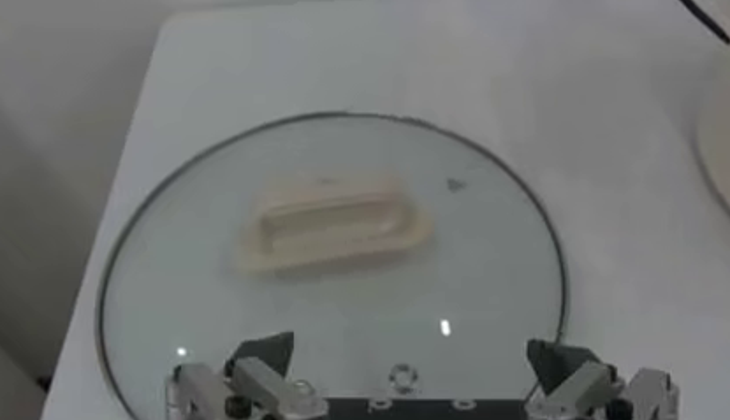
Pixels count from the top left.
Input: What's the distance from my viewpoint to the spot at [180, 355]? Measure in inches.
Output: 12.3in
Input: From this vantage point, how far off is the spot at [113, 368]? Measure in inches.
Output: 12.2in
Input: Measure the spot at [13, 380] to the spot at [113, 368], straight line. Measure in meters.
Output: 0.553m
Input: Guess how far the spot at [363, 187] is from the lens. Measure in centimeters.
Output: 31.3cm
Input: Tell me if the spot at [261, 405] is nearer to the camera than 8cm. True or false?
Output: false
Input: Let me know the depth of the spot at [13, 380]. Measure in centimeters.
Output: 74.5cm
